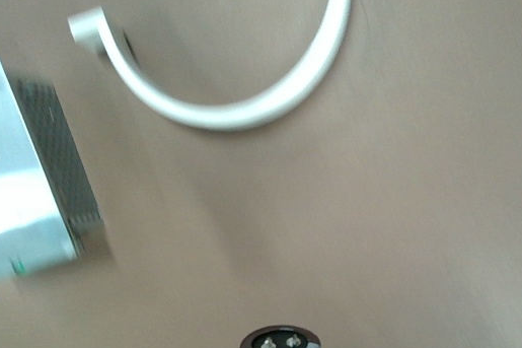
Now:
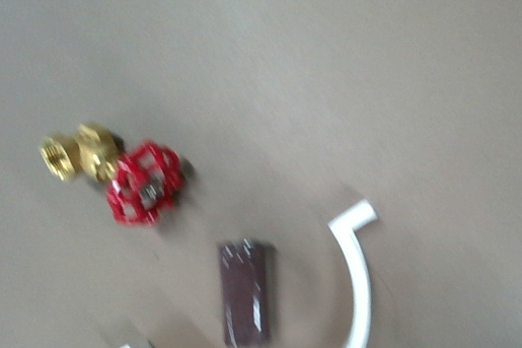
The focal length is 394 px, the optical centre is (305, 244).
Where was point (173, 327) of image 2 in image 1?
[151, 21]
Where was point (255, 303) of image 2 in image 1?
out of view
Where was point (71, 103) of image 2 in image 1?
out of view
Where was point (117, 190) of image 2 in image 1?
out of view
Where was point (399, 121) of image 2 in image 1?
out of view
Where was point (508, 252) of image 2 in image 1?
out of view
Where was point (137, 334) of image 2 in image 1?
[113, 22]
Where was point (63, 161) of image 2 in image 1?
out of view
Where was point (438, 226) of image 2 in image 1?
out of view
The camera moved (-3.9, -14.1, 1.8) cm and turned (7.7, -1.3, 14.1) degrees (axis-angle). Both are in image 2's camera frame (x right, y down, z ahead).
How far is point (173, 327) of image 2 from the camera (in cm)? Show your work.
Same point in image 1: (151, 21)
Lens distortion: small
With the camera's turn undone = (151, 21) rotated by (-7.7, 1.3, -14.1) degrees = (129, 127)
Disparity in y = 127 − 327 = -200 px
Pixels from centre = 127 − 244 = -117 px
Depth = (focal length × move down − pixels from centre × move ahead) ÷ disparity = (394 × (-14.1) − (-117) × 1.8) ÷ (-200) = (-5555.4 − (-210.6)) ÷ (-200) = -5344.8 ÷ (-200) = 26.7 cm
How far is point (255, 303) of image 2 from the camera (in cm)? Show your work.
Same point in image 1: out of view, so can't triangulate
Estimated depth ≈ 22.9 cm
